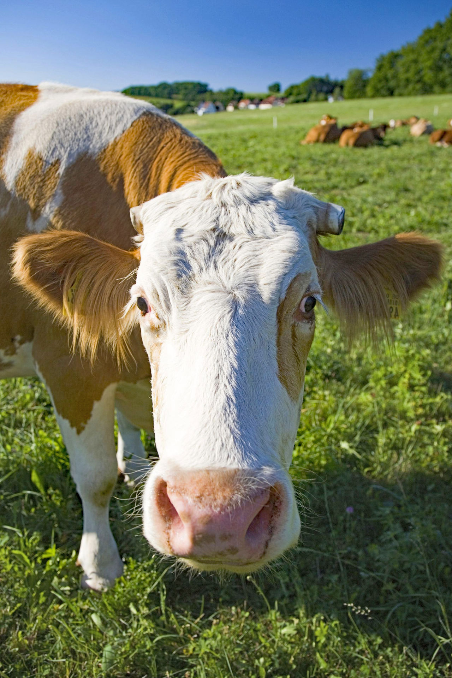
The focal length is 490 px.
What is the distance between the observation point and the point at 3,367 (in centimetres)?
309

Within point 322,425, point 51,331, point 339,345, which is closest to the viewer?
point 51,331

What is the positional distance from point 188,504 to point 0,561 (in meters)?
2.22

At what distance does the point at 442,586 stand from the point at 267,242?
2.28m

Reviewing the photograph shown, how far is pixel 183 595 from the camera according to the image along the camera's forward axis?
2.93 metres

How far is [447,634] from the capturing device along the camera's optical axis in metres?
2.57

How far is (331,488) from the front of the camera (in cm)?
354

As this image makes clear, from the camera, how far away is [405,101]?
5181 cm

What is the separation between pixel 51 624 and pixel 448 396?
3.39 meters

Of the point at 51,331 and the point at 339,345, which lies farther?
the point at 339,345

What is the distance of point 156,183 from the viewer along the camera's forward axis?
2.80 m

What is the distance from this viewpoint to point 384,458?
3.70 metres

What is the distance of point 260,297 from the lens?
1.81 m

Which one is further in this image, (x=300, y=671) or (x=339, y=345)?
(x=339, y=345)

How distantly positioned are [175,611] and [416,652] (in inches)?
51.4

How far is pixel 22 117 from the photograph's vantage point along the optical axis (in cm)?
291

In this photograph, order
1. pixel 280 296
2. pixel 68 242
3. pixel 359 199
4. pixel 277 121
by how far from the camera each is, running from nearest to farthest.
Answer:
pixel 280 296 → pixel 68 242 → pixel 359 199 → pixel 277 121

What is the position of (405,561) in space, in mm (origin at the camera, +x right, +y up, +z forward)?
(1071, -1330, 2945)

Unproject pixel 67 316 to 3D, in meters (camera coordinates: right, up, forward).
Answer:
(-0.82, 0.12, 2.56)

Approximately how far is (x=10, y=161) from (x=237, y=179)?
1397 mm

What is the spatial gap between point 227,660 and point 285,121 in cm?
4248

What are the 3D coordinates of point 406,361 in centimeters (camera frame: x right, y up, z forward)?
(167, -21, 458)

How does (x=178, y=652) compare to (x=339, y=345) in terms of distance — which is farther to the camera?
(x=339, y=345)
